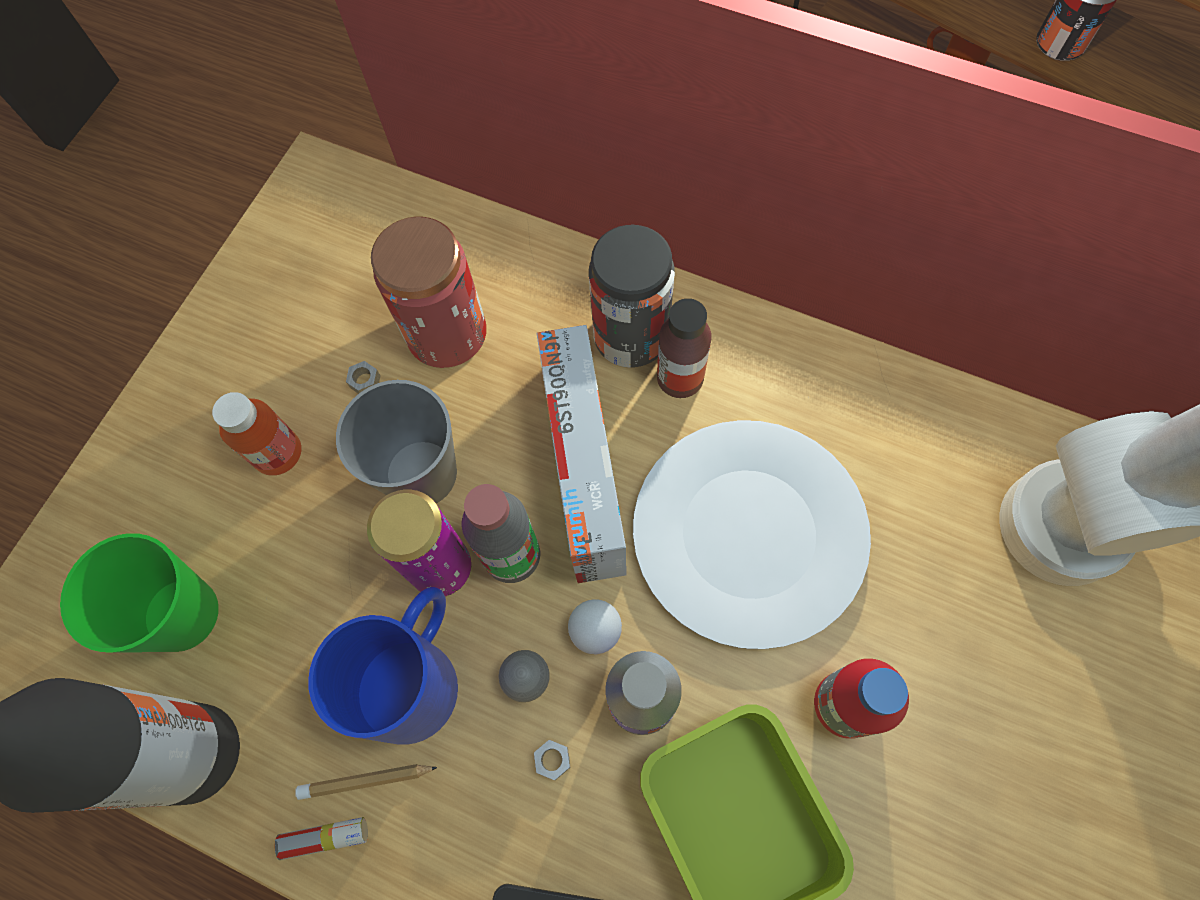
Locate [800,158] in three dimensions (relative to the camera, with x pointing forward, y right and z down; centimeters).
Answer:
(82.0, 18.7, -27.2)

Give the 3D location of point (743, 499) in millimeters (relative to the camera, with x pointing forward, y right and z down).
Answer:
(751, 123, 42)

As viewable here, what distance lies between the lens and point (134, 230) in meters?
1.960

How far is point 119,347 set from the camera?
185.7 cm

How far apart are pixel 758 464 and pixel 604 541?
0.182 meters

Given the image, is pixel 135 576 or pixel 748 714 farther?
pixel 135 576

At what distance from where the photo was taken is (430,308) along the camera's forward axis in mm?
704

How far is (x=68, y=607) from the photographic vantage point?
648 millimetres

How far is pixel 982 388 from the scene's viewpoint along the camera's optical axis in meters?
0.785

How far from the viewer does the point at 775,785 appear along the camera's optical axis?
26.42 inches

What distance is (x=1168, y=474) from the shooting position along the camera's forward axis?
572 millimetres

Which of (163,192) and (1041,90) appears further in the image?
(163,192)

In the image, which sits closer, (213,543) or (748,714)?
(748,714)

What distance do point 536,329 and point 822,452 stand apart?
11.13 inches

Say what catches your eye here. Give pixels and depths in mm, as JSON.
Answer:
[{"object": "jar", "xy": [429, 291], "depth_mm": 688}, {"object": "can", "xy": [419, 541], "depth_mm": 612}]

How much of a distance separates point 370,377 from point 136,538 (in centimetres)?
23.4

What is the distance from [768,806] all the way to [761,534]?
0.696 ft

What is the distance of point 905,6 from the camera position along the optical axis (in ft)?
4.499
